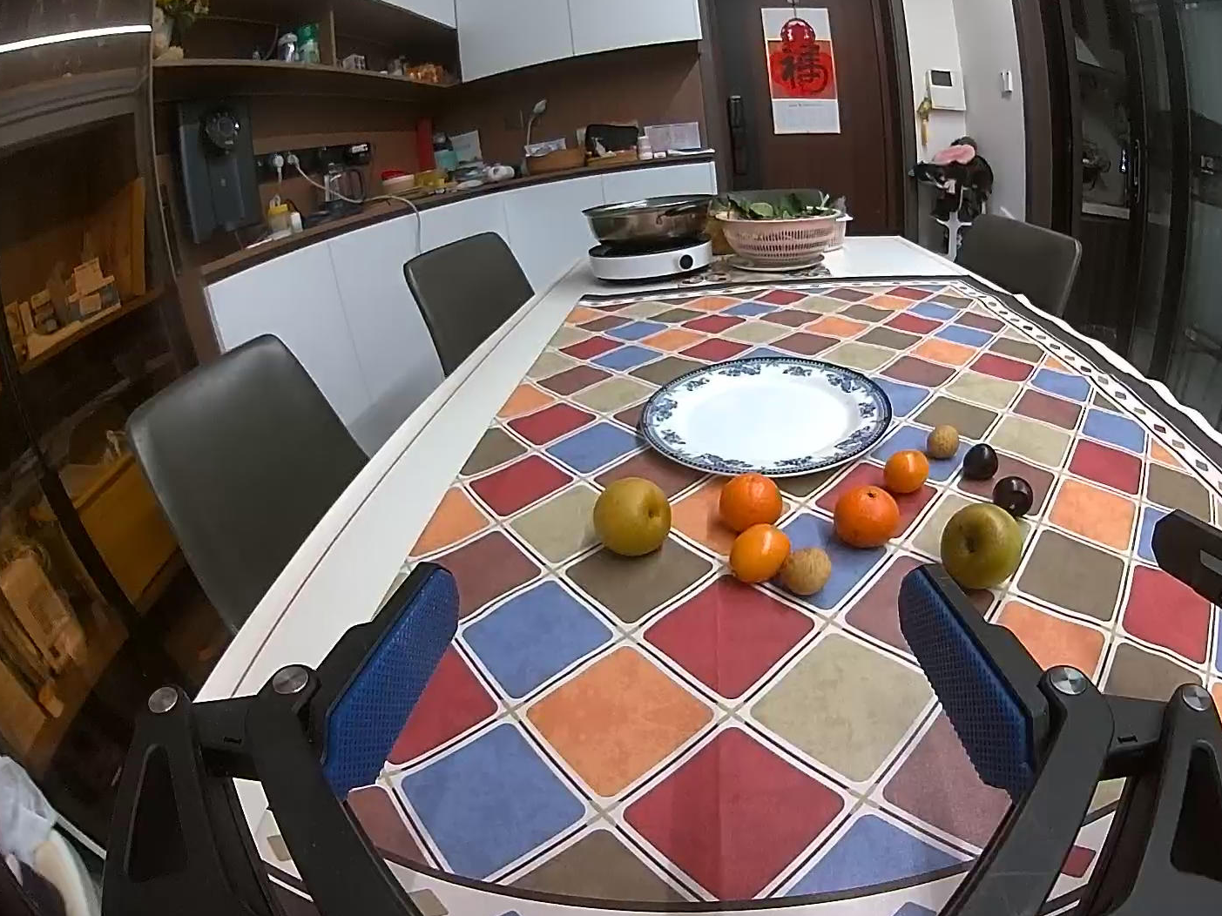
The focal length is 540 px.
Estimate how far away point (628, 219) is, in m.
0.952
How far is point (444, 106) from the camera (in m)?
2.058
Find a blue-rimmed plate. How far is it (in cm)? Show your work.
Location: (766, 417)
Opposite edges: (642, 408), (891, 423)
Size in pixels = sqrt((891 - 642)^2 + (423 - 408)^2) = 249 px
True size: about 21.9 cm
Distance from the camera = focal length * true size / size in pixels = 540 * 21.9 / 249 = 47.5 cm
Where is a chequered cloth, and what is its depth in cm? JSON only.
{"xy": [720, 704], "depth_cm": 22.6}
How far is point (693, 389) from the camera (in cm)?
52.1
